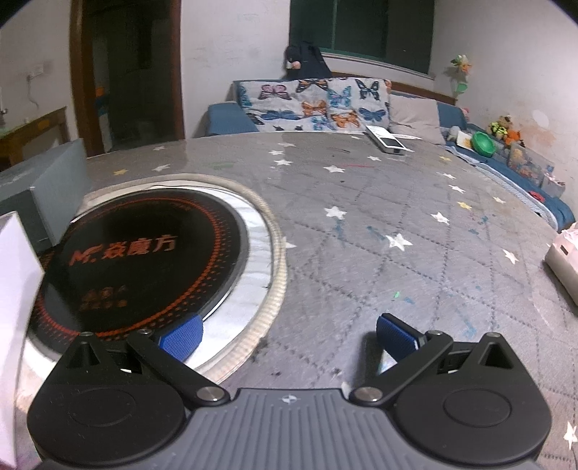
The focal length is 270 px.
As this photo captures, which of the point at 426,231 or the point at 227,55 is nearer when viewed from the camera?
the point at 426,231

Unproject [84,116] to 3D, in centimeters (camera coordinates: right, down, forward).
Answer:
(-150.9, -98.5, 137.6)

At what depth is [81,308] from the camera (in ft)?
0.495

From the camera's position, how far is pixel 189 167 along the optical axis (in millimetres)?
340

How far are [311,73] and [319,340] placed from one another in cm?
194.2

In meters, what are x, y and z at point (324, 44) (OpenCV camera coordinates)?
(0.369, -2.082, 2.139)

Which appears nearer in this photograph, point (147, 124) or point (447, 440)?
point (447, 440)

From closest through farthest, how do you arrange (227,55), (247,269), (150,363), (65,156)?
1. (150,363)
2. (247,269)
3. (65,156)
4. (227,55)

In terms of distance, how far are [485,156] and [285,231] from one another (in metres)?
2.484

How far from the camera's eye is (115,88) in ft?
7.524

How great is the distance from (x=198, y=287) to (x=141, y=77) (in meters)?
3.449

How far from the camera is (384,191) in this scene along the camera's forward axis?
302 millimetres

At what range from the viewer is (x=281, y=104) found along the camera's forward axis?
1.560 m

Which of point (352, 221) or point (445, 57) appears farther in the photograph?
point (445, 57)

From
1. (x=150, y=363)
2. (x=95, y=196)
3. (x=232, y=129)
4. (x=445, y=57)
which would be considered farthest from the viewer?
(x=445, y=57)

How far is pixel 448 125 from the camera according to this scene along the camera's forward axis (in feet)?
6.667

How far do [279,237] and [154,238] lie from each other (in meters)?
0.112

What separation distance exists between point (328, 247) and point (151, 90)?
3383mm

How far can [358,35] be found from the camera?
2137 mm

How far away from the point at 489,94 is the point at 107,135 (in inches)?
162.97

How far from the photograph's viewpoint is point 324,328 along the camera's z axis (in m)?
0.152

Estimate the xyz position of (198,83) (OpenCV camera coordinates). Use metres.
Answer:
(-0.634, -1.168, 1.556)

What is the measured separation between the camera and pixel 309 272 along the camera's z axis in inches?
7.42
